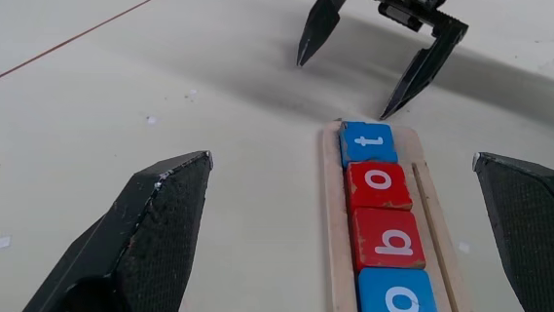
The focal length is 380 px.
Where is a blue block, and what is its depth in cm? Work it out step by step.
Position in the image: (398, 306)
Edges: (360, 307), (434, 305)
Apparent size = sqrt((434 - 360)^2 + (307 - 305)^2) = 74 px
Actual size ≈ 3.1 cm
Depth = focal length * actual size / apparent size = 380 * 3.1 / 74 = 15.9 cm
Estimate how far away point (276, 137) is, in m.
0.23
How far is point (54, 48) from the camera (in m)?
0.25
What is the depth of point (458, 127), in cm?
26.1
